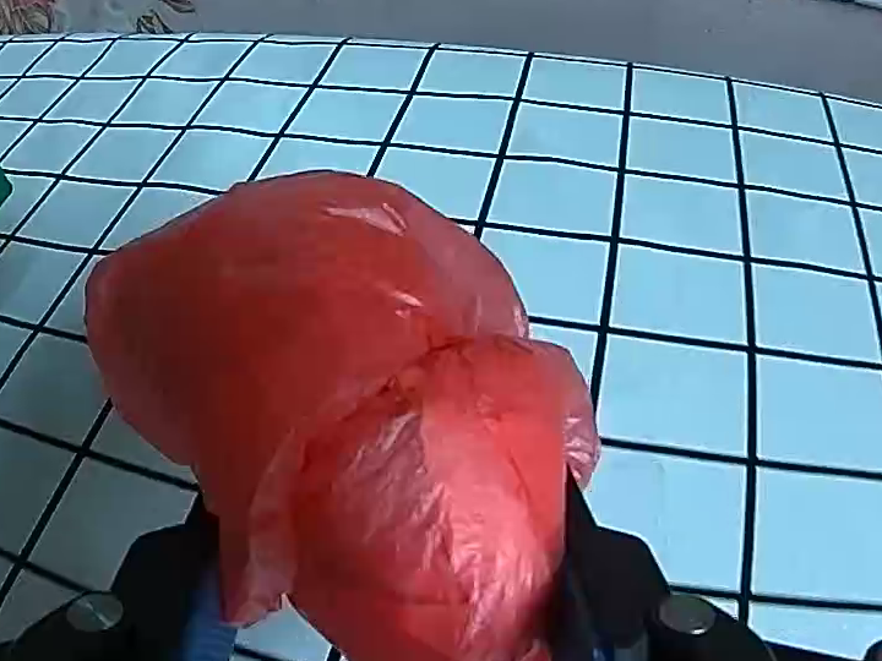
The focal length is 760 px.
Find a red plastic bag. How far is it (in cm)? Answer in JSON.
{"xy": [311, 343], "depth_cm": 10.5}
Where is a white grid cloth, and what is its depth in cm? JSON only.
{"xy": [788, 293], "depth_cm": 21.3}
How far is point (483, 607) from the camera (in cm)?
8.8
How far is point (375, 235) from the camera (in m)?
0.117
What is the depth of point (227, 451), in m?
0.101
